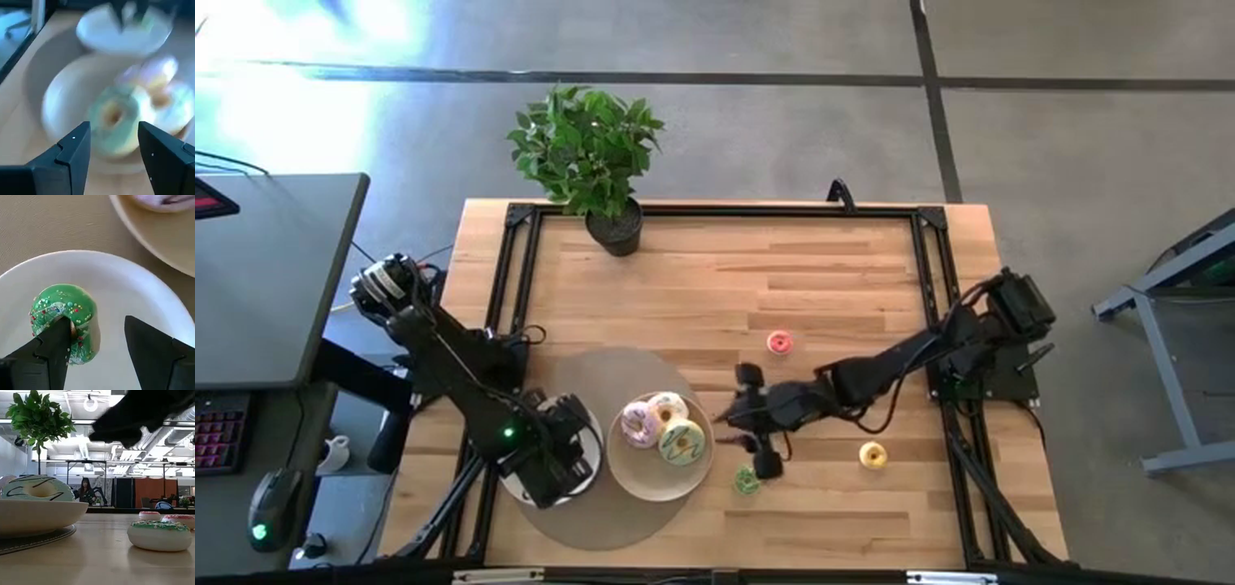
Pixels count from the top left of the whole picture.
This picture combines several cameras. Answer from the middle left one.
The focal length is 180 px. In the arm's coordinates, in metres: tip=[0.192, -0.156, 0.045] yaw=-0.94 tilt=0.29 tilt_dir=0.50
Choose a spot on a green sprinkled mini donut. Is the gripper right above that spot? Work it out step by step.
Green sprinkled mini donut: pixel (65, 309)
Spot straight below the gripper: (101, 324)
Error right in the image ≈ -0.022 m
Error up in the image ≈ 0.011 m
Image right, in the arm's axes = (cos(yaw), sin(yaw)) = (cos(-0.94), sin(-0.94)) = (0.590, -0.808)
Image up, in the arm's axes = (-sin(yaw), cos(yaw)) = (0.808, 0.590)
Move = error right × image right + error up × image up = -0.022 × (0.590, -0.808) + 0.011 × (0.808, 0.590) = (-0.004, 0.024) m
Goal = tip + move = (0.192, -0.156) + (-0.004, 0.024) = (0.188, -0.132) m
Distance to move = √((-0.004)² + 0.024²) = 0.024 m
Lined up (within 0.02 m)? 0.024 ≥ 0.02, so no
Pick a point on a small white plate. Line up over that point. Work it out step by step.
Small white plate: pixel (143, 287)
Spot straight below the gripper: (101, 324)
Error right in the image ≈ 0.037 m
Error up in the image ≈ 0.023 m
Image right, in the arm's axes = (cos(yaw), sin(yaw)) = (cos(-0.94), sin(-0.94)) = (0.590, -0.808)
Image up, in the arm's axes = (-sin(yaw), cos(yaw)) = (0.808, 0.590)
Move = error right × image right + error up × image up = 0.037 × (0.590, -0.808) + 0.023 × (0.808, 0.590) = (0.040, -0.016) m
Goal = tip + move = (0.192, -0.156) + (0.040, -0.016) = (0.232, -0.172) m
Distance to move = √(0.040² + (-0.016)²) = 0.043 m
Lined up before the move (within 0.02 m)? 0.043 ≥ 0.02, so no
